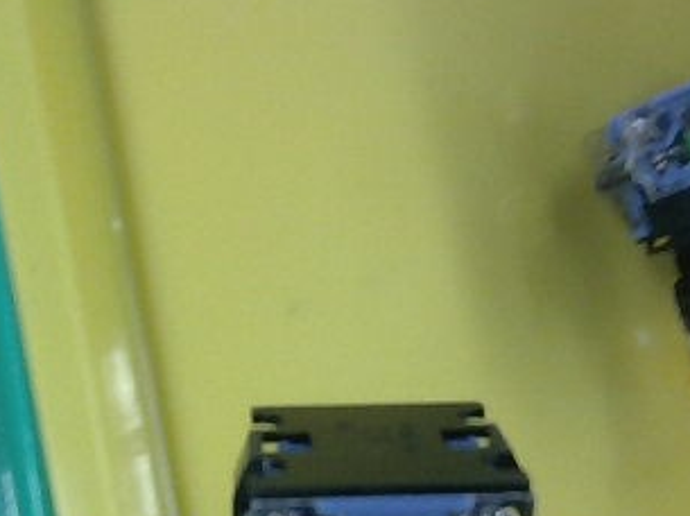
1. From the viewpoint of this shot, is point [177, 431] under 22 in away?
Yes.
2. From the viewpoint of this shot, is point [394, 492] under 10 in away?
Yes.
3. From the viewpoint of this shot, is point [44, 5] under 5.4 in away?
No.
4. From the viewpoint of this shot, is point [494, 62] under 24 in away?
Yes.
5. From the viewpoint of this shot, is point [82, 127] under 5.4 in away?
No.
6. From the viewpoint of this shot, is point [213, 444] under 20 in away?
Yes.
